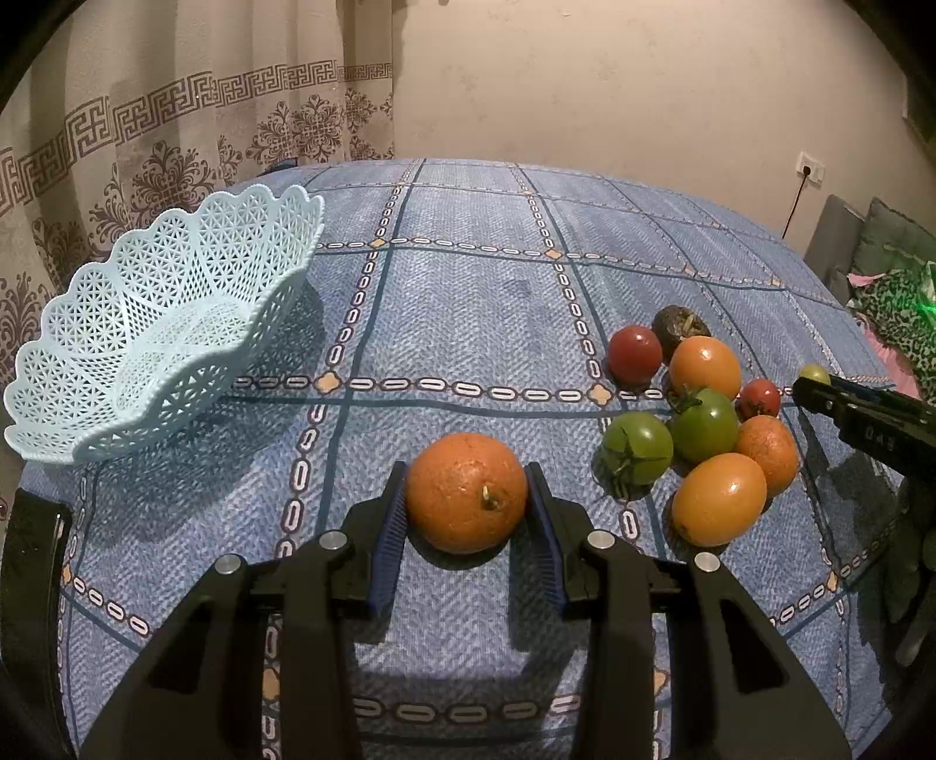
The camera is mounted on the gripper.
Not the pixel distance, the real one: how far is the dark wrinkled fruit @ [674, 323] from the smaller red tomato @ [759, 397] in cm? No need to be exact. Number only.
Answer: 7
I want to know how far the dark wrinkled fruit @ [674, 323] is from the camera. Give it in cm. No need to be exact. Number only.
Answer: 18
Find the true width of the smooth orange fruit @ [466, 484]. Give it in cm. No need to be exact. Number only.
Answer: 4
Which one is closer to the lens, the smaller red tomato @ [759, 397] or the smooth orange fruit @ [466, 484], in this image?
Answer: smooth orange fruit
